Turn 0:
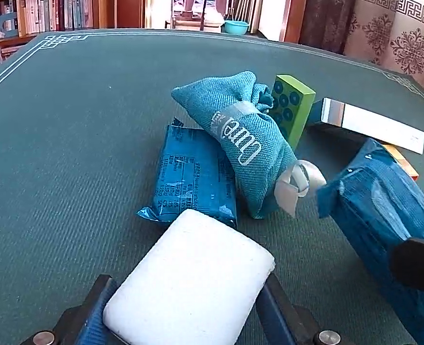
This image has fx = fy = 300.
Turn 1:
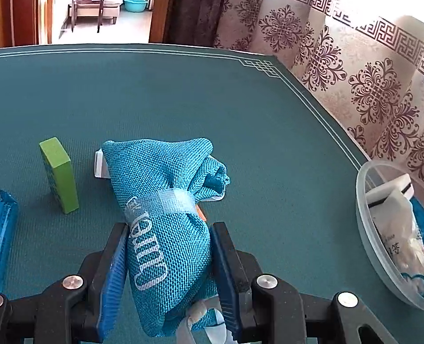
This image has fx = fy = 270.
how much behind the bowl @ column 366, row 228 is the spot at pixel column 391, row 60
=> About 17.9 centimeters.
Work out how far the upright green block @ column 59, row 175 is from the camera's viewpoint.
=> About 16.9 centimeters.
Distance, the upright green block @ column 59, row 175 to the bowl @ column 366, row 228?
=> About 27.6 centimeters.
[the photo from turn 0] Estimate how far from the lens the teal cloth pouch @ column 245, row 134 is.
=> About 16.3 centimeters.
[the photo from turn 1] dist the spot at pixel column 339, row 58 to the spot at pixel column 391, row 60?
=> About 11.3 centimeters.
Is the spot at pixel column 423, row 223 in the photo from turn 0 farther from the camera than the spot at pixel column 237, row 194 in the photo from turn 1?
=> No.
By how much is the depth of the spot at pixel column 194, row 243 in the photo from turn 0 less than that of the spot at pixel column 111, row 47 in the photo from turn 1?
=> 31.7 centimeters.
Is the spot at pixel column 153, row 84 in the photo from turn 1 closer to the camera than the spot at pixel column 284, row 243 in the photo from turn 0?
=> No.
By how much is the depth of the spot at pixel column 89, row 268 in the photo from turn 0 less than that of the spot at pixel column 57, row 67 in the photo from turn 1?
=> 20.5 centimeters.
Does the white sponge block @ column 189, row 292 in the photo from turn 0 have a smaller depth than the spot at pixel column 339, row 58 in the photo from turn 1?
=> Yes.
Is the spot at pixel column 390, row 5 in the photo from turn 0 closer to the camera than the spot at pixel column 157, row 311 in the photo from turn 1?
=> No.
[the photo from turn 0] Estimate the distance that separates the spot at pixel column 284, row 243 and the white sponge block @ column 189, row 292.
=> About 8.8 centimeters.
